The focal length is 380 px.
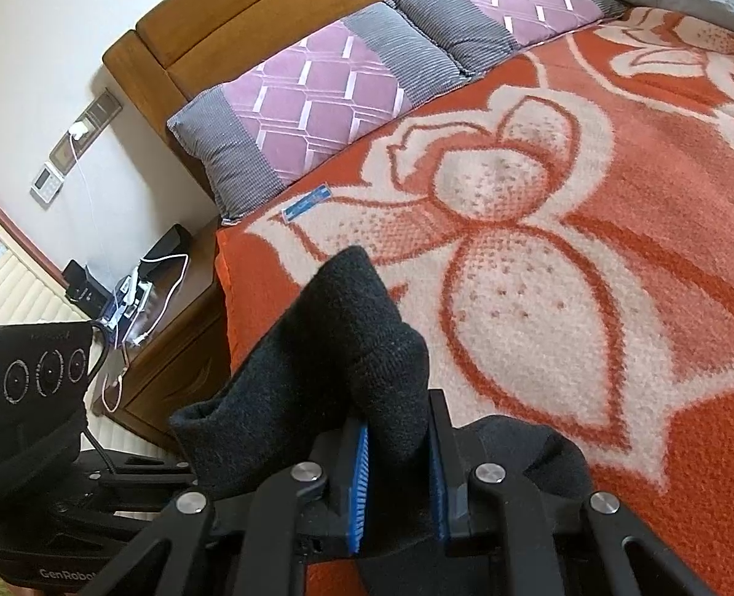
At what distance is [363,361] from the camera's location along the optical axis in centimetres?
10.2

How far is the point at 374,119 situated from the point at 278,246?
34.3 cm

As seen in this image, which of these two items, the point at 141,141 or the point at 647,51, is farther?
the point at 141,141

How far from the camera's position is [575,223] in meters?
0.332

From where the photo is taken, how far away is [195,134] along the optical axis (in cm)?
74.0

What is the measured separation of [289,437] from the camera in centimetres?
12.2

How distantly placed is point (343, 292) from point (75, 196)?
1162 mm

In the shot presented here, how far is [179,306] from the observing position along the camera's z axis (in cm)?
77.4

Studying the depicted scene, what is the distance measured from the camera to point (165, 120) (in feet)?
2.510

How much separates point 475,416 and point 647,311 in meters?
0.163

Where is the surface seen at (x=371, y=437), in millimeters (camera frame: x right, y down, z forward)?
(1, 40, 103)

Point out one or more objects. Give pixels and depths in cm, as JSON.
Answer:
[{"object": "pillows", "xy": [324, 94], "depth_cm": 71.4}]

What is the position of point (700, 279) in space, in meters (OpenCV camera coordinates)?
(0.273, -0.017, 0.222)

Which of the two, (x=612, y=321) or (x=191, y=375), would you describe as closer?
(x=612, y=321)

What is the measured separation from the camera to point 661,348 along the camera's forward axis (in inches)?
8.55

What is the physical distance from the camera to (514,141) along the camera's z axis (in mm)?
476

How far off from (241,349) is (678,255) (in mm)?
511

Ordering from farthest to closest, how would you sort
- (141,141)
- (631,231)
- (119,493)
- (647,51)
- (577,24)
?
(141,141)
(577,24)
(647,51)
(631,231)
(119,493)
